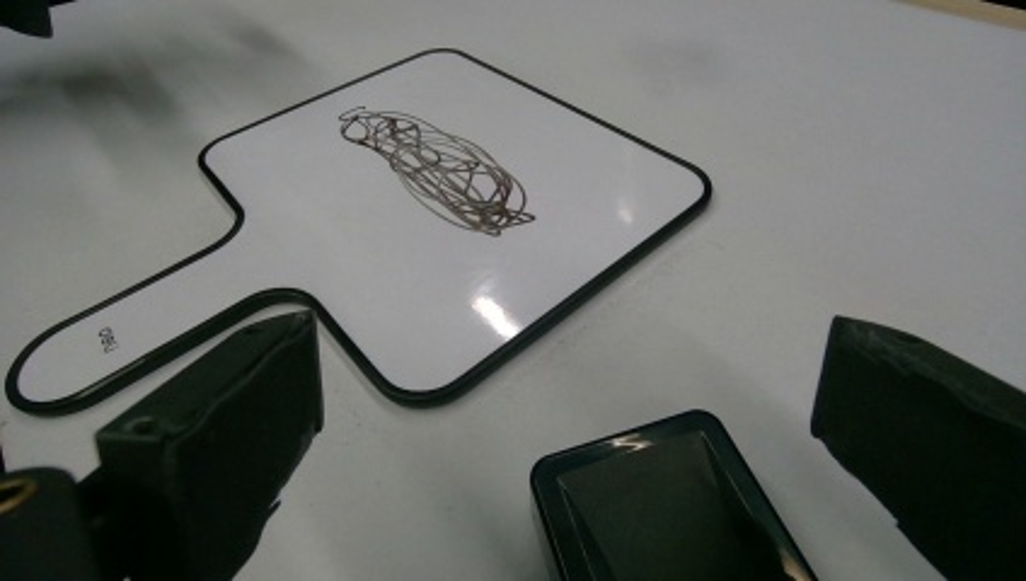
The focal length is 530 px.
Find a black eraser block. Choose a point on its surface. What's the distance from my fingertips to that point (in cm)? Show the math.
Where the fingertips would meet: pixel (553, 320), depth: about 11.2 cm
Black eraser block: pixel (659, 509), depth: about 11.6 cm
Forward = object depth - fingertip depth = 11.6 - 11.2 = 0.4 cm
Right of the fingertips: about 2.4 cm
Down from the fingertips: about 4.2 cm
Straight-line distance = sqrt(forward^2 + right^2 + down^2) = sqrt(0.4^2 + 2.4^2 + 4.2^2) = 4.9 cm
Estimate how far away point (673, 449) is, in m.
0.125
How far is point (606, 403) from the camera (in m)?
0.163
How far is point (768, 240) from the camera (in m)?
0.204
